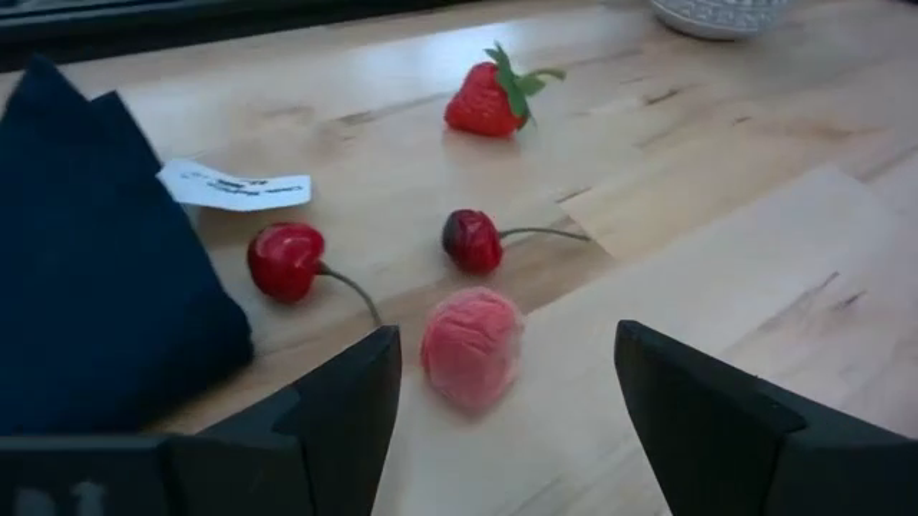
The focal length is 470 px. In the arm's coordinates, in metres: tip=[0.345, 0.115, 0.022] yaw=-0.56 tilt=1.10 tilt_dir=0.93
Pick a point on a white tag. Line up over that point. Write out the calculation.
White tag: at (198, 185)
Spot straight below the gripper: (494, 374)
Gap right in the image ≈ -0.099 m
Gap up in the image ≈ 0.065 m
Image right, in the arm's axes = (cos(yaw), sin(yaw)) = (cos(-0.56), sin(-0.56)) = (0.847, -0.531)
Image up, in the arm's axes = (-sin(yaw), cos(yaw)) = (0.531, 0.847)
Move = gap right · image right + gap up · image up = -0.099 · (0.847, -0.531) + 0.065 · (0.531, 0.847) = (-0.049, 0.108) m
Goal = tip + move = (0.345, 0.115) + (-0.049, 0.108) = (0.296, 0.223) m
Length of the move = √((-0.049)² + 0.108²) = 0.119 m
Lined up before moving (within 0.02 m)? 0.119 ≥ 0.02, so no
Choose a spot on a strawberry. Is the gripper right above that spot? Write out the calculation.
Strawberry: at (489, 106)
Spot straight below the gripper: (494, 374)
Gap right in the image ≈ 0.002 m
Gap up in the image ≈ 0.124 m
Image right, in the arm's axes = (cos(yaw), sin(yaw)) = (cos(-0.56), sin(-0.56)) = (0.847, -0.531)
Image up, in the arm's axes = (-sin(yaw), cos(yaw)) = (0.531, 0.847)
Move = gap right · image right + gap up · image up = 0.002 · (0.847, -0.531) + 0.124 · (0.531, 0.847) = (0.068, 0.104) m
Goal = tip + move = (0.345, 0.115) + (0.068, 0.104) = (0.413, 0.219) m
Length of the move = √(0.068² + 0.104²) = 0.124 m
Lined up (within 0.02 m)? 0.124 ≥ 0.02, so no
